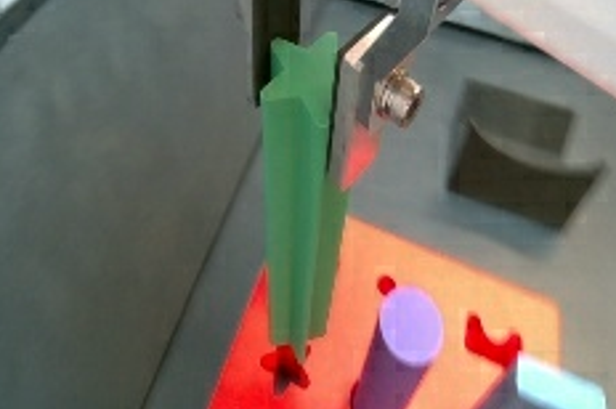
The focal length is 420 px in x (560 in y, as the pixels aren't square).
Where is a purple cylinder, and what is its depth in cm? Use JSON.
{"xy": [407, 333], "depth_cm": 21.2}
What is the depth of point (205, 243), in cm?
40.1
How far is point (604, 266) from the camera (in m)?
0.40
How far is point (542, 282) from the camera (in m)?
0.40
